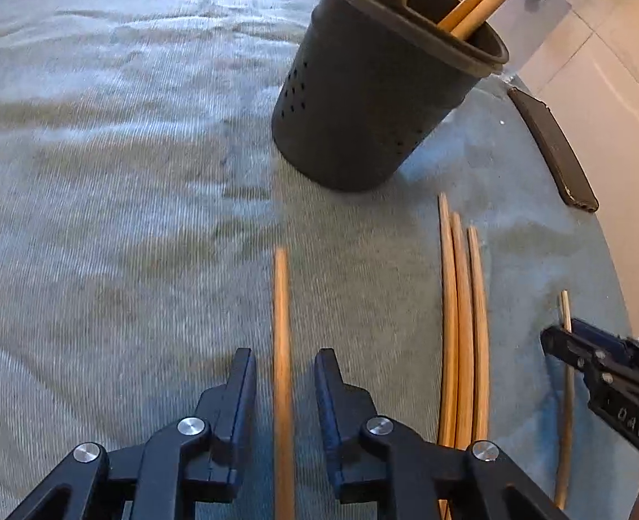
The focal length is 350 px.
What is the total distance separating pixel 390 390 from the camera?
0.464ft

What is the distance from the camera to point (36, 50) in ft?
0.481

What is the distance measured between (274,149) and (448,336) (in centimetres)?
12.8

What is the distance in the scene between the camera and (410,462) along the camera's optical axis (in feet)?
0.217

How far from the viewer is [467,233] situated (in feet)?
0.655

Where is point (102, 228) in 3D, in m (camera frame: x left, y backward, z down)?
(0.090, -0.124, -0.014)

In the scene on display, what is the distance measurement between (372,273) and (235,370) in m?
0.083

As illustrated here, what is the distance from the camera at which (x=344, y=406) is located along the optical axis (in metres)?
0.091

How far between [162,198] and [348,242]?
8.8cm

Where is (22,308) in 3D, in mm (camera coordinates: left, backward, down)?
(116, -98, 18)

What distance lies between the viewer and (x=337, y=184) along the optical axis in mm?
171

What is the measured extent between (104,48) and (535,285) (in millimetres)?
333

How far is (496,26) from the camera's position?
30.7 centimetres

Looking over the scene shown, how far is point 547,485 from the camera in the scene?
149mm

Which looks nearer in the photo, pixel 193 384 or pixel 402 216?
pixel 193 384

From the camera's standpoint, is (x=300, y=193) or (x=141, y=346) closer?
(x=141, y=346)

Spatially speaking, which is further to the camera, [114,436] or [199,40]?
[199,40]
